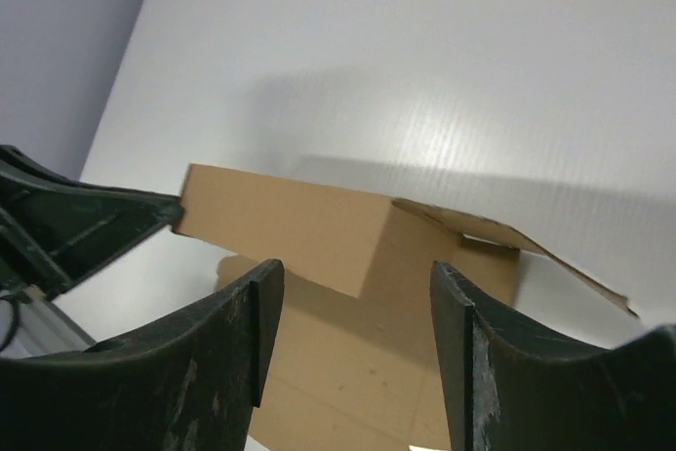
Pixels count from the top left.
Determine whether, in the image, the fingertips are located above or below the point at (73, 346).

above

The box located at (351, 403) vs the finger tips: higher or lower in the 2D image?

lower

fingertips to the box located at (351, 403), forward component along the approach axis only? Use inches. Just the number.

0.4

